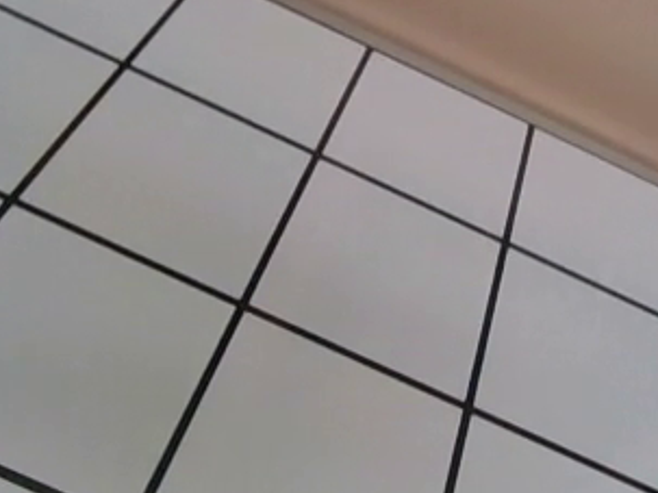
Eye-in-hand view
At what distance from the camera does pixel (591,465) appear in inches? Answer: about 13.6 inches
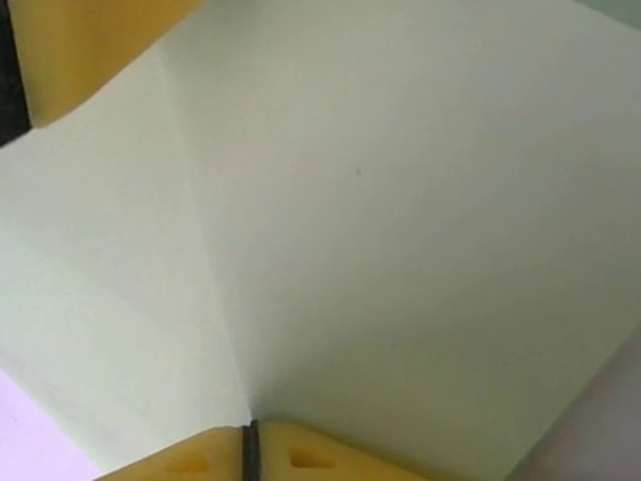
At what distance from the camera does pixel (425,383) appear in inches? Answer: about 3.3 inches
